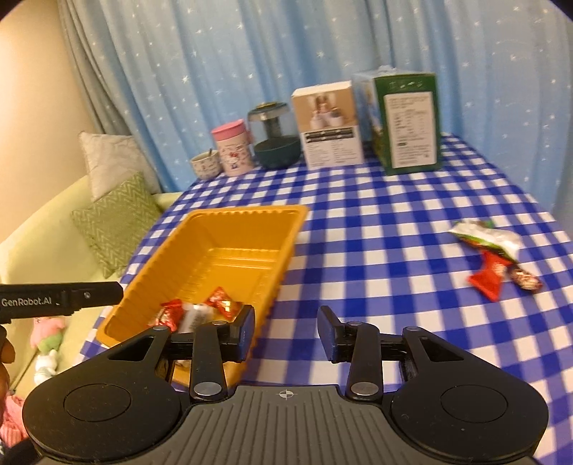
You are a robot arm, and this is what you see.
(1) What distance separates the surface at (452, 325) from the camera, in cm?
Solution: 24cm.
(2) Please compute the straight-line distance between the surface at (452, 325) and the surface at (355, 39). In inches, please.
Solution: 28in.
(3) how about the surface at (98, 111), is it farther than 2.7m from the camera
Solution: No.
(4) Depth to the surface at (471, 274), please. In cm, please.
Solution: 28cm.
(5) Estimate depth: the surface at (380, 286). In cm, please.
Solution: 31cm.
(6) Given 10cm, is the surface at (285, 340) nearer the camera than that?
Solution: No.
